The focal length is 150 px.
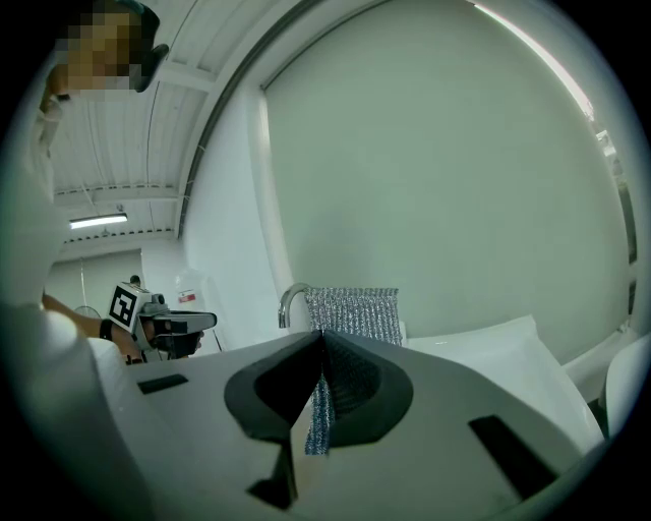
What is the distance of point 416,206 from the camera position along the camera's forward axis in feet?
1.19

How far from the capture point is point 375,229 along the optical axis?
438 mm

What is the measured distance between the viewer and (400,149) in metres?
0.37

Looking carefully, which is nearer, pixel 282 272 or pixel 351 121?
pixel 351 121

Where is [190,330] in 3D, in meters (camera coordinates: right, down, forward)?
(-0.222, 0.118, 0.190)

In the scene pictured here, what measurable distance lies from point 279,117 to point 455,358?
48.94 inches

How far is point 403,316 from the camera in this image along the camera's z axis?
1.327ft

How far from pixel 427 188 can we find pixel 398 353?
42.5 centimetres

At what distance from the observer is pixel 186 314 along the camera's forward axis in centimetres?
19.6

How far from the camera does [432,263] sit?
0.35m

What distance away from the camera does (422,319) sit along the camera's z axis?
37.3cm

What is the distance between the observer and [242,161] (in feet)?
2.29

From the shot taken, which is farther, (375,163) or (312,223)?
(312,223)

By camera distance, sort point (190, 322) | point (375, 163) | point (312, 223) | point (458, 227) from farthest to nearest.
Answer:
point (312, 223) → point (375, 163) → point (458, 227) → point (190, 322)

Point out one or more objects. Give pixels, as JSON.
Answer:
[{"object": "scrubber", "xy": [354, 313]}]

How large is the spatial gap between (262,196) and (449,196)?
70.4 centimetres

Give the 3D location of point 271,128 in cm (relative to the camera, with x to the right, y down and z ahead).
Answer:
(-32.5, -76.7, 72.3)

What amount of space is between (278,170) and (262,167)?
91mm
